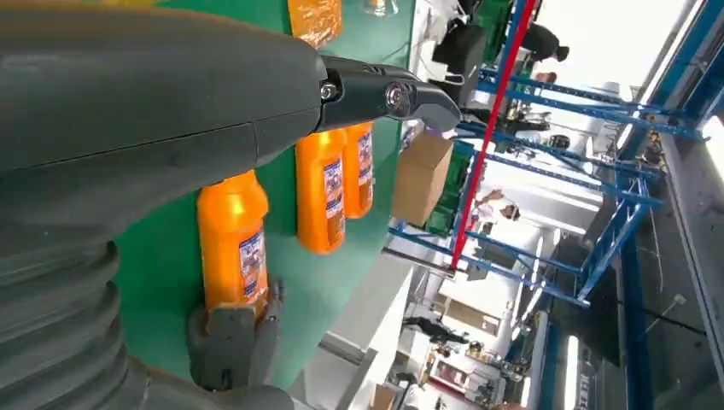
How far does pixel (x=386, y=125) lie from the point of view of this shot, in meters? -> 0.860
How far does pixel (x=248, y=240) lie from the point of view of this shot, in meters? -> 0.421
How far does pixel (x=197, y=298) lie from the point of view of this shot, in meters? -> 0.467
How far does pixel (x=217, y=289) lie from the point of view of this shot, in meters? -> 0.431
